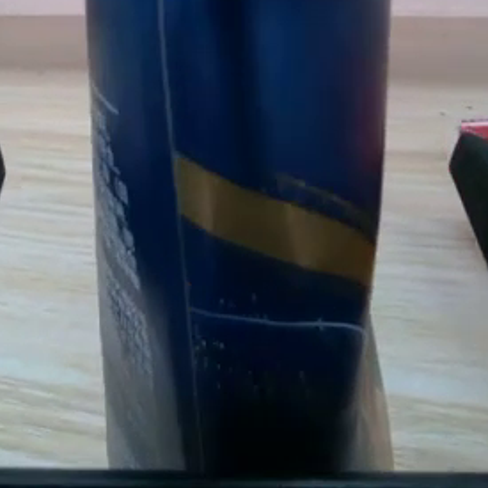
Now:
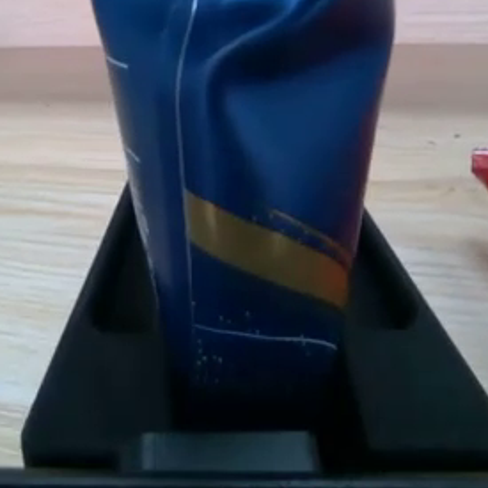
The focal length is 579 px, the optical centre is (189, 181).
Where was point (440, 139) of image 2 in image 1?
[451, 111]
